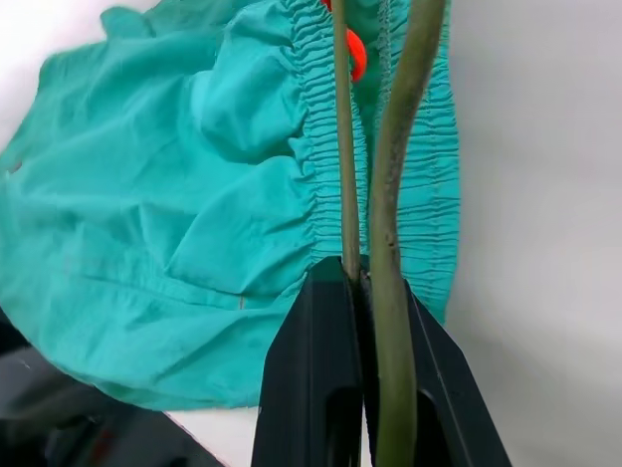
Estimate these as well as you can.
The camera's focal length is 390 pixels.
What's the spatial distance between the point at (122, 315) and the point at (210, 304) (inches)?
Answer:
2.0 inches or so.
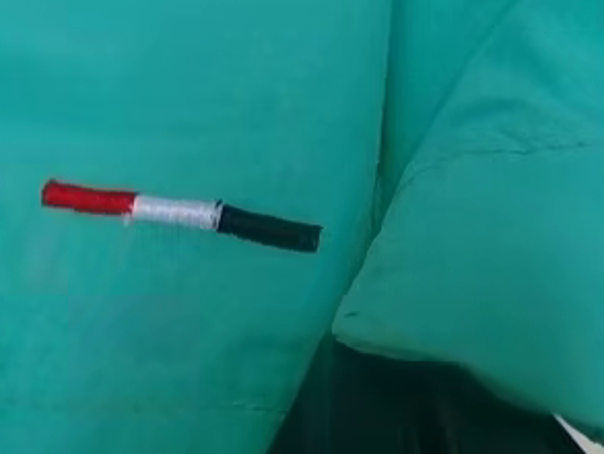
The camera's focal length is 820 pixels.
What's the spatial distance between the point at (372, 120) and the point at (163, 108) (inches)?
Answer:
1.1 inches or so.
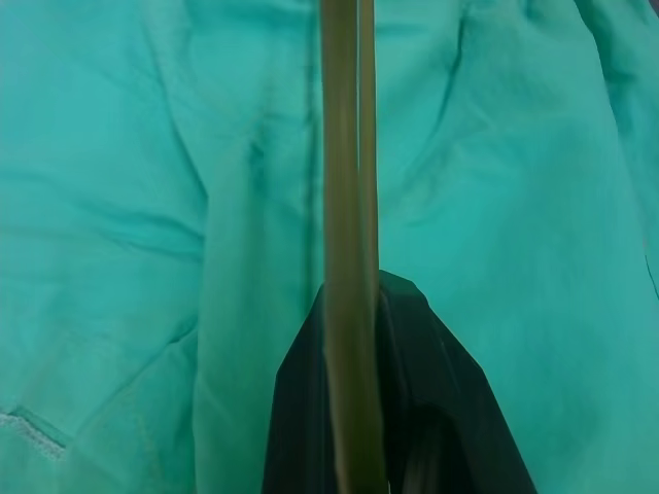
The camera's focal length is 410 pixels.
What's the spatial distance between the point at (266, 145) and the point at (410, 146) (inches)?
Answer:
2.3 inches or so.
